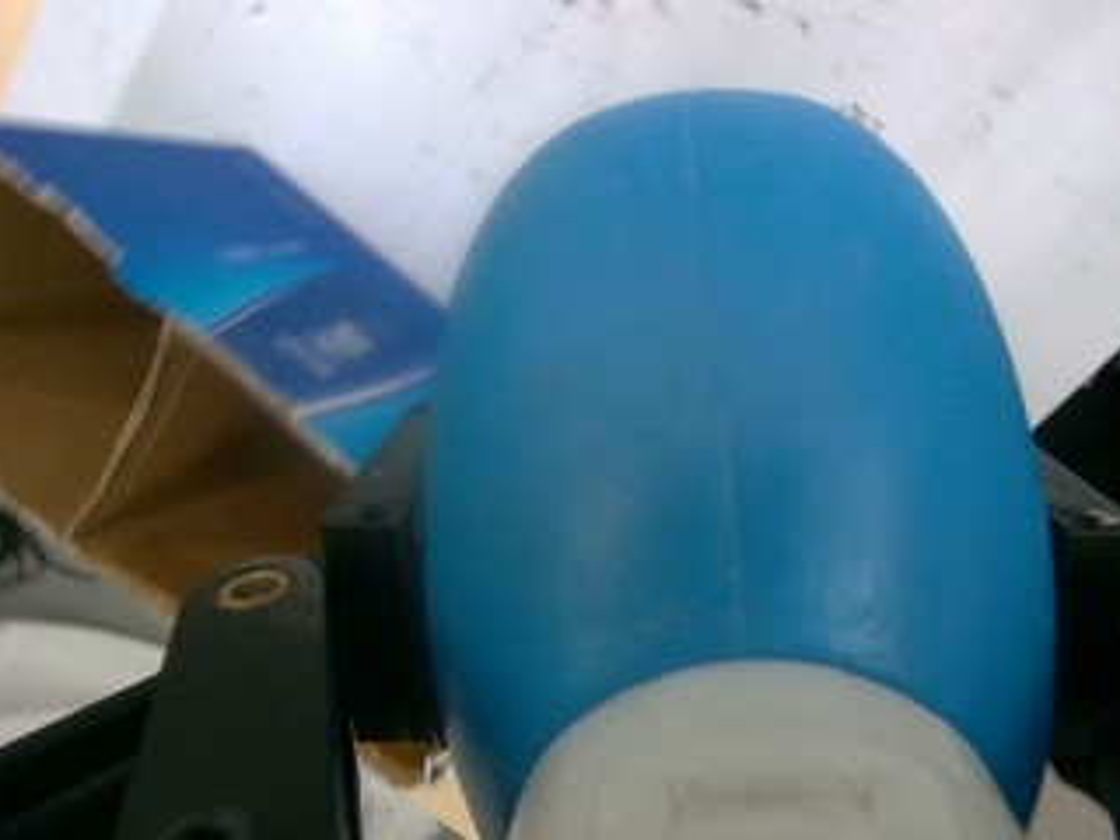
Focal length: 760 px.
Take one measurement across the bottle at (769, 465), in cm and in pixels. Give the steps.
True size: about 6.1 cm
Edge pixels: (425, 465), (1037, 465)
Apparent size = 1037 - 425 = 612 px
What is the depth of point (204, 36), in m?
0.362
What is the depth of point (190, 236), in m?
0.270
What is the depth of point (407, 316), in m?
0.349
